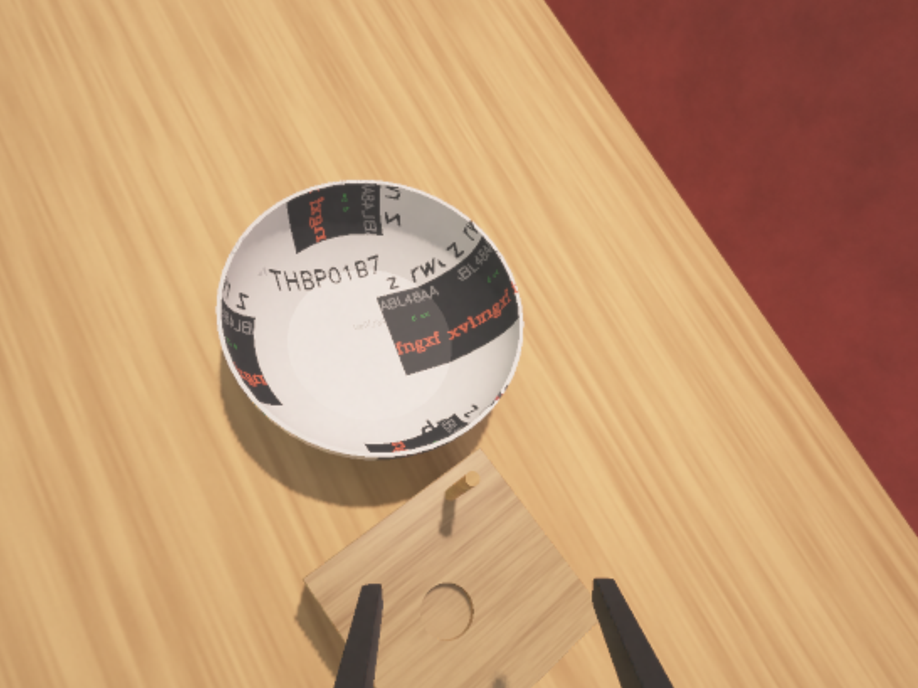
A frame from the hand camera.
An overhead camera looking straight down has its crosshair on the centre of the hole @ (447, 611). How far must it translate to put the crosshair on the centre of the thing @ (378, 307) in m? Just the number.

0.129

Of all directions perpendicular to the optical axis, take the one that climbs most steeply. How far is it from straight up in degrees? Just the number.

63

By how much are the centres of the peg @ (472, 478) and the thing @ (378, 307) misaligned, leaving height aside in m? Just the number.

0.087

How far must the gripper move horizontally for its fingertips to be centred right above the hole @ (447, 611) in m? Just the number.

0.009

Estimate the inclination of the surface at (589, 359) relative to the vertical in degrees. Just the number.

90

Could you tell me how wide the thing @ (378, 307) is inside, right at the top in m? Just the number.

0.130

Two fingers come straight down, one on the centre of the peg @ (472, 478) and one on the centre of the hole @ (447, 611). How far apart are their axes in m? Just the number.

0.044

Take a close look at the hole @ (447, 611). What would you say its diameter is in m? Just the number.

0.021

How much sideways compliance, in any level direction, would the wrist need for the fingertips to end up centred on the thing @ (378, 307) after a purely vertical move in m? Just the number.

0.120

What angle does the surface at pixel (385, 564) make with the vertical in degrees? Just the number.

90

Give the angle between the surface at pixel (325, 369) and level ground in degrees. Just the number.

0

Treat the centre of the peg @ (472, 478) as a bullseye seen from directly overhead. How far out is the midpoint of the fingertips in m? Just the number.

0.037

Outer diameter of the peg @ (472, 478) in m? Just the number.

0.005

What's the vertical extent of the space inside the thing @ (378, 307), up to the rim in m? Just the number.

0.038

